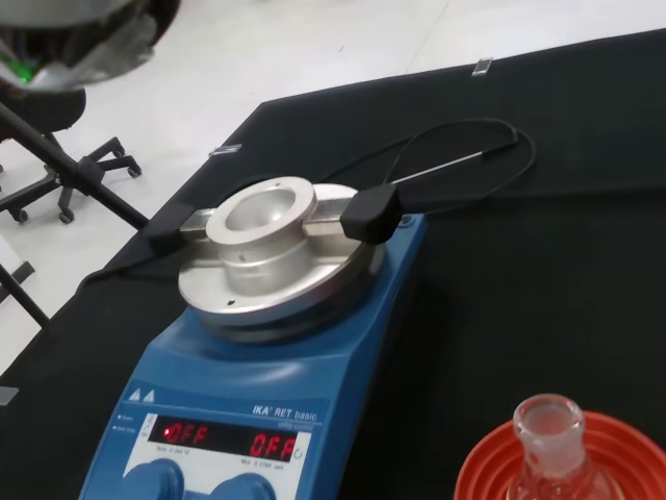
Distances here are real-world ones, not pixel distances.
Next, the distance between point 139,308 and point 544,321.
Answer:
roughly 0.369 metres
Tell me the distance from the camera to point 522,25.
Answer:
Close to 2.786 metres.
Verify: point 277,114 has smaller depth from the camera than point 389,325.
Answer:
No.
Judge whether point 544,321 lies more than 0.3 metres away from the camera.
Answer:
Yes.
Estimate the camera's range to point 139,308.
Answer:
Around 0.602 metres.
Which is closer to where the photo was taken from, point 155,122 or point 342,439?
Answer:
That would be point 342,439.
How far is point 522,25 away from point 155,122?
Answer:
1.811 metres
